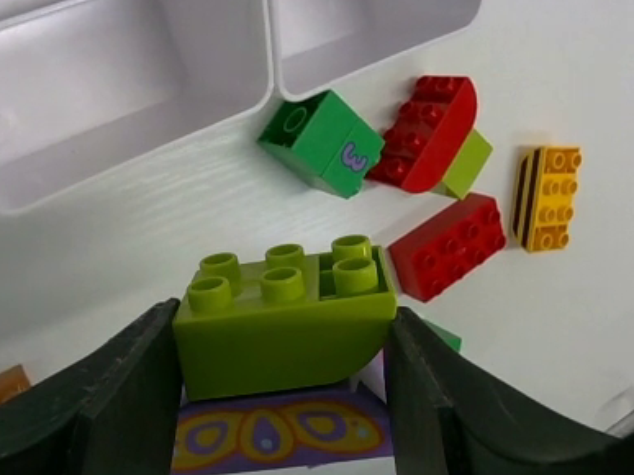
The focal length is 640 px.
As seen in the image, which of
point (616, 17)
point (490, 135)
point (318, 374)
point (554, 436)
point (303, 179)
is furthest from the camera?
point (616, 17)

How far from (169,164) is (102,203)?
0.105 feet

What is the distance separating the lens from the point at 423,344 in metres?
0.111

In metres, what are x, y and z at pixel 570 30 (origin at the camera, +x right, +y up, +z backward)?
(0.150, 0.123, -0.379)

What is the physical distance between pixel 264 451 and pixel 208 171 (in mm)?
163

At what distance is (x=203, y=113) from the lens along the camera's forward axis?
0.221 meters

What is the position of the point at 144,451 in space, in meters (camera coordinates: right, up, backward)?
(-0.028, -0.035, -0.105)

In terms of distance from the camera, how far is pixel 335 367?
13.6 cm

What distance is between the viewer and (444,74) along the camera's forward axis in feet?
1.101

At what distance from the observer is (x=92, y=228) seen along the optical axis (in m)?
0.258

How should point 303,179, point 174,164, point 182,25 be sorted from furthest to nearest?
point 303,179 → point 174,164 → point 182,25

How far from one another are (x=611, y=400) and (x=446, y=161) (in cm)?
29.9

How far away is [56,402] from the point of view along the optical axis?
0.286 ft

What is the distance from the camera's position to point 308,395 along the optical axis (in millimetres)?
139

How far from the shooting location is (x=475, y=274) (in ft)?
1.258

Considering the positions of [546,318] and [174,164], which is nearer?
[174,164]

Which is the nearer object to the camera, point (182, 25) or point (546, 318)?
point (182, 25)

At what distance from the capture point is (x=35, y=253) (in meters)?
0.248

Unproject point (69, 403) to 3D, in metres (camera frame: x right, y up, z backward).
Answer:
(-0.033, -0.022, -0.086)

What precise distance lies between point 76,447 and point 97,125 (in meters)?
0.196

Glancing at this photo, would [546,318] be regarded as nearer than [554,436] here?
No

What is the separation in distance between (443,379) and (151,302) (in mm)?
205

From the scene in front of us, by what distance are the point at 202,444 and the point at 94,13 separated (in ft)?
0.567
